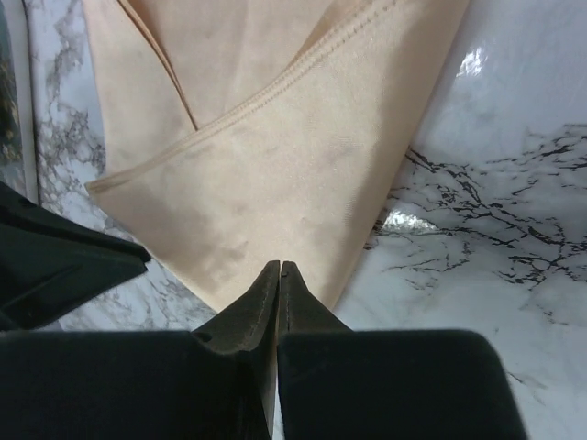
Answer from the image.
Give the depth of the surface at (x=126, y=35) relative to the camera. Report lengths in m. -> 0.223 m
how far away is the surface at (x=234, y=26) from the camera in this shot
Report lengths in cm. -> 18.4 cm
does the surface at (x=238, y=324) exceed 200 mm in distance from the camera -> Nope
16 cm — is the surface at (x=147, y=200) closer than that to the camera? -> Nope
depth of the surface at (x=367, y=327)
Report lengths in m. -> 0.203 m
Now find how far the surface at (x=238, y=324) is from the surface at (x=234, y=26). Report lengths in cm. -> 16.1 cm
